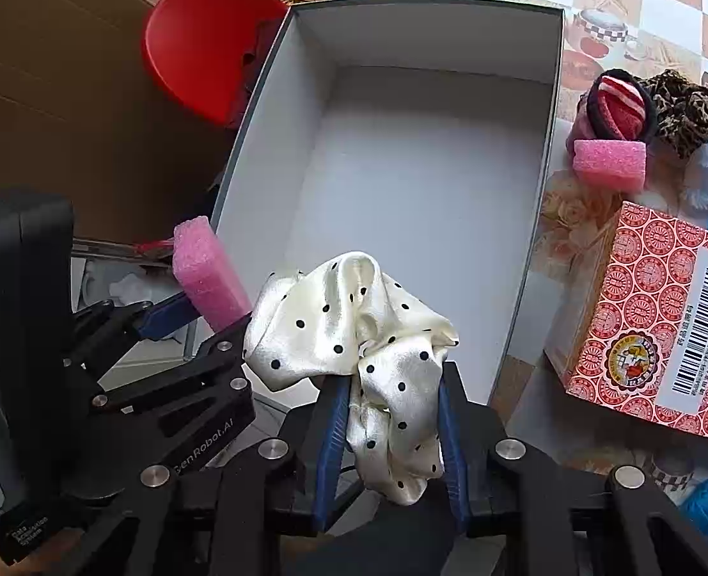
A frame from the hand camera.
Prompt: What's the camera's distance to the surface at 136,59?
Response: Approx. 66.3 cm.

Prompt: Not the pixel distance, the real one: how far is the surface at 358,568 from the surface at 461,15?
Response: Approx. 45.3 cm.

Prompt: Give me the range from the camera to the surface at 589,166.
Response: Approx. 19.6 cm.

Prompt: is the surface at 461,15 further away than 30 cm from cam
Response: No.

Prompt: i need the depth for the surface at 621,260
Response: Approx. 12.1 cm.

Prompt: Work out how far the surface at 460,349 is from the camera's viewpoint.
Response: Approx. 28.6 cm.

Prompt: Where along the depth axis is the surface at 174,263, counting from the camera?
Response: Approx. 17.5 cm.

